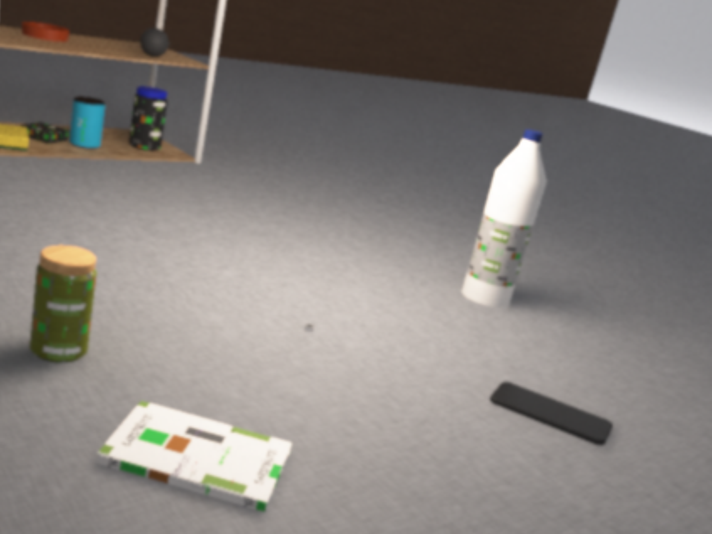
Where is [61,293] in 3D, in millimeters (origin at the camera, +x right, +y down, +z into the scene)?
(-345, 31, 986)

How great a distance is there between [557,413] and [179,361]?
0.515m

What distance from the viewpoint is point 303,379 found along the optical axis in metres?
1.128

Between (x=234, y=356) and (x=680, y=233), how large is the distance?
177.6cm

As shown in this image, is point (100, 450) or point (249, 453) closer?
point (100, 450)

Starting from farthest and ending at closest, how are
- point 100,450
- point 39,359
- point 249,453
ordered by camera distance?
1. point 39,359
2. point 249,453
3. point 100,450

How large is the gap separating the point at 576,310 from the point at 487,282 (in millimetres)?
210

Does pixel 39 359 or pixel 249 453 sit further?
pixel 39 359

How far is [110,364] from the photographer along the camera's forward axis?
1.047m

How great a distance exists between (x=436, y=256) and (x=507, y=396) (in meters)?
0.629

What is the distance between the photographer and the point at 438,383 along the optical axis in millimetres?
1213

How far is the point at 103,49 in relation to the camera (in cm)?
196.9

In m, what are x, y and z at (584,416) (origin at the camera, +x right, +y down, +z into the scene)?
(0.311, 0.204, 1.196)

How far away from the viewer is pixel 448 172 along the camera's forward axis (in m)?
2.679

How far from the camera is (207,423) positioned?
946 millimetres

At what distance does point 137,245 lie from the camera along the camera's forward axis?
147.4 centimetres

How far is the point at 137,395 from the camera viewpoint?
99.2 centimetres

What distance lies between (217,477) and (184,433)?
0.276ft

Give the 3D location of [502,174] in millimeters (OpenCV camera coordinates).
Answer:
(251, -159, 1520)

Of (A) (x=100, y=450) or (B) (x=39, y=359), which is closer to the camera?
(A) (x=100, y=450)

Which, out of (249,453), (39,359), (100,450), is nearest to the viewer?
(100,450)

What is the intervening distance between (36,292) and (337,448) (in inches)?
15.82

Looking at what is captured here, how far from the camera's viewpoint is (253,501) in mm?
834
